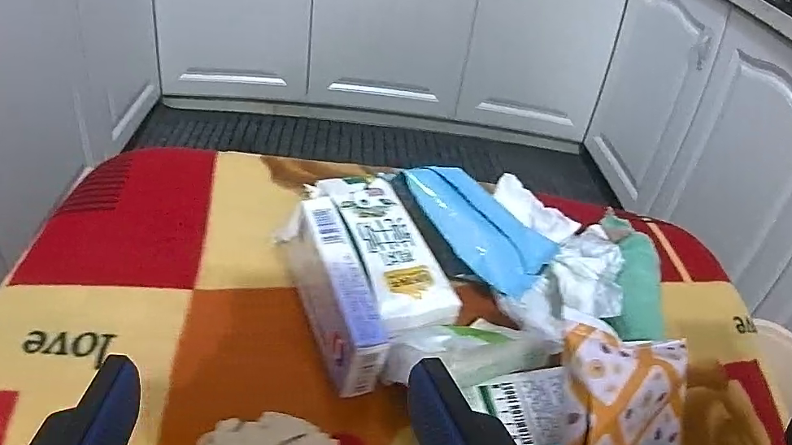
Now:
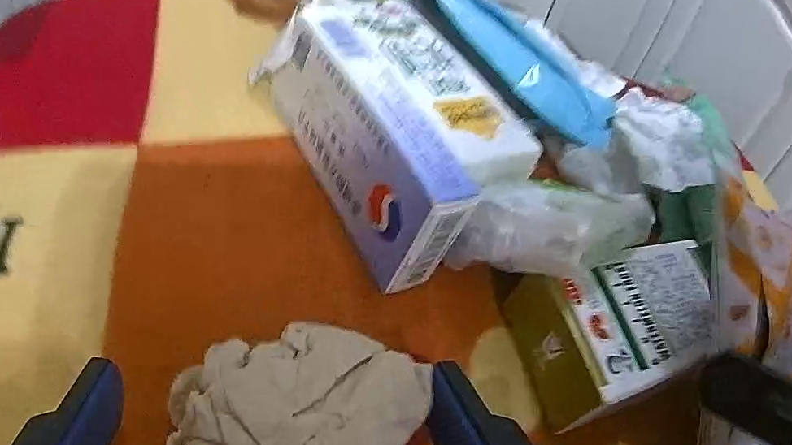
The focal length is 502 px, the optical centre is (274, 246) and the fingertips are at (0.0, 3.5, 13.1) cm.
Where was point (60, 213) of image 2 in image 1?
[138, 333]
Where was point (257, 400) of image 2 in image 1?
out of view
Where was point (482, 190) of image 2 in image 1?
[395, 337]
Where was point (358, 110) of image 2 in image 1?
[325, 281]
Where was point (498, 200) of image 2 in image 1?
[409, 343]
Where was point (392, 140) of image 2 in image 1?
[340, 305]
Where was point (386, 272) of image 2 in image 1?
[340, 385]
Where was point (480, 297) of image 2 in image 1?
[399, 405]
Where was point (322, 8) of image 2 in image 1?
[318, 199]
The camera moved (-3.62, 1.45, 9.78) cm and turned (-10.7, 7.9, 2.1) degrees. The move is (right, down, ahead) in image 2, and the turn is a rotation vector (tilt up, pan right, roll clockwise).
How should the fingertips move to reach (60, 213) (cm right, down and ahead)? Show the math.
Same point in image 1: (138, 333)
Lens distortion: too large to triangulate
Depth by eye ≈ 17.1 cm
Right of the camera ≈ -7.8 cm
Down from the camera ≈ -1.2 cm
Offset = (right, down, depth) - fingertips = (-7.8, -1.2, 17.1) - (0.0, 3.5, 13.1) = (-7.8, -4.7, 4.0) cm
If I closed now, would that point be between the fingertips? no
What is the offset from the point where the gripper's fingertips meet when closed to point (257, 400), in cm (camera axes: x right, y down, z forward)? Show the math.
Same point in image 1: out of view, so can't triangulate
Depth by eye ≈ 9.8 cm
Right of the camera = (x - centre x) · depth / focal length = (257 - 274) · 9.8 / 502 = -0.3 cm
Down from the camera = (y - centre y) · depth / focal length = (400 - 246) · 9.8 / 502 = 3.0 cm
Offset = (right, down, depth) - fingertips = (-0.3, 3.0, 9.8) - (0.0, 3.5, 13.1) = (-0.3, -0.5, -3.3) cm
If I closed now, would that point be between the fingertips? maybe
